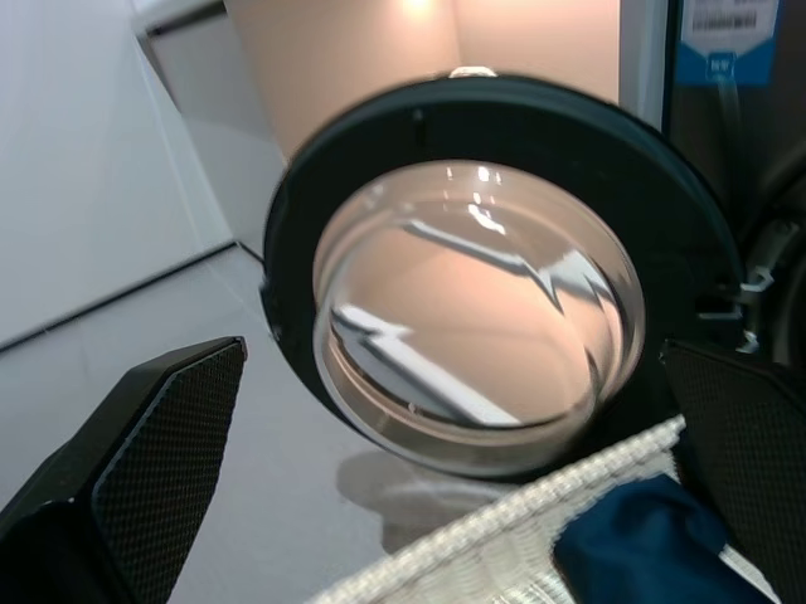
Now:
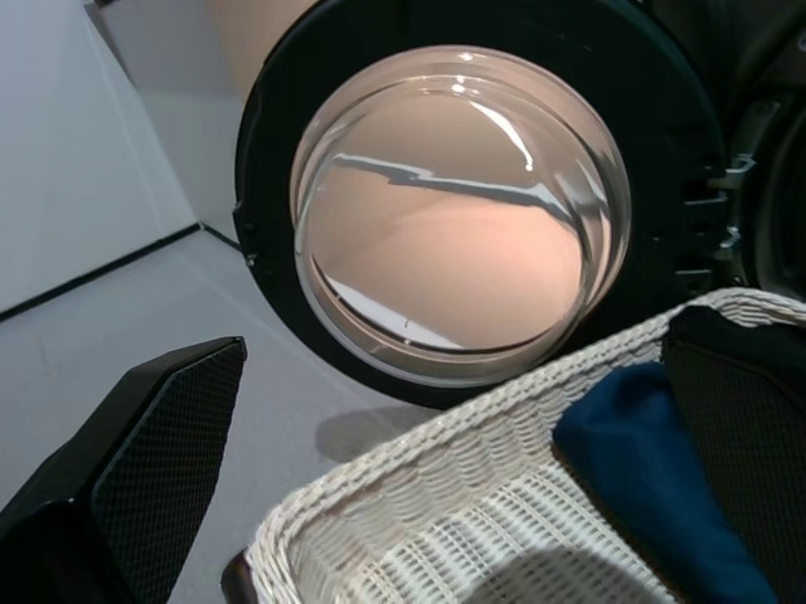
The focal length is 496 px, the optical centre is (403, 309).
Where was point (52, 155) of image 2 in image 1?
[101, 176]
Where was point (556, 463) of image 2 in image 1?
[553, 571]
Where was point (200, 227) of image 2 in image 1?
[237, 245]
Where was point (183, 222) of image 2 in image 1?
[220, 239]
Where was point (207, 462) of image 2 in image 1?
on the gripper
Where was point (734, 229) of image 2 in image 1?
[752, 335]
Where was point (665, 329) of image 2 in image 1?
[675, 438]
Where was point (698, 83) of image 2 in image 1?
[713, 208]
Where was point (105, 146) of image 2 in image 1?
[150, 168]
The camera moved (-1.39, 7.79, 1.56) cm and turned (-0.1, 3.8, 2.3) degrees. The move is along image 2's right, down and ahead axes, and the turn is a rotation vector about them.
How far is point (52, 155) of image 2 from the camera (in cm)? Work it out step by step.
Match in image 1: (101, 176)
Lens distortion: too large to triangulate
Estimated depth ~ 142.1 cm
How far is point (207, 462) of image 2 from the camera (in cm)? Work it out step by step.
Match in image 1: it moves with the camera, so can't triangulate
Estimated depth ~ 8.9 cm
